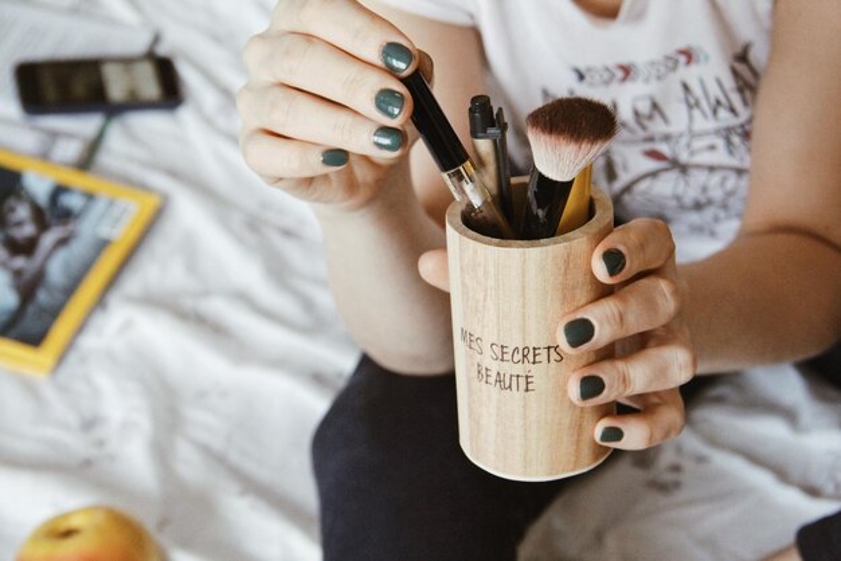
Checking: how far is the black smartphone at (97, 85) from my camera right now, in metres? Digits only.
1.378
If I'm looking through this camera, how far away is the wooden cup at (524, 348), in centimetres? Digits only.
71.3
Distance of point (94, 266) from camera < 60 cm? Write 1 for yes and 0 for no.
0
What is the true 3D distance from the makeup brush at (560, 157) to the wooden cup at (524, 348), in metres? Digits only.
0.090
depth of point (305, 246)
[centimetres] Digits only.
125.0
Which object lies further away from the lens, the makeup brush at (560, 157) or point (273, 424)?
point (273, 424)
